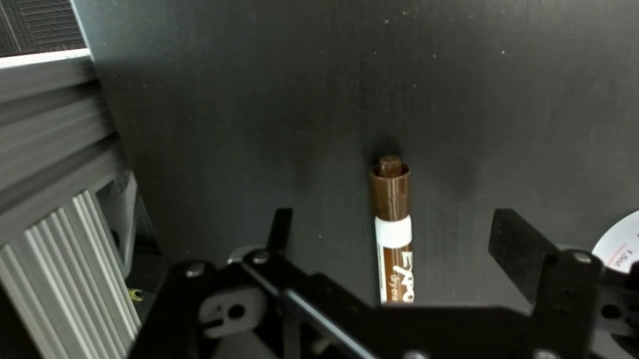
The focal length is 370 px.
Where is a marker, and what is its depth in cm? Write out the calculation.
Position in the image: (389, 175)
Endpoints: (375, 230), (411, 228)
Size in pixels = √((411 - 375)² + (230 - 228)²) = 36 px
Physical size ≈ 1.8 cm
Distance = focal length × physical size / size in pixels = 370 × 1.8 / 36 = 18.5 cm
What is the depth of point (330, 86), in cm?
16.0
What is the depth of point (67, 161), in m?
0.133
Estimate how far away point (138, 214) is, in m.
0.175
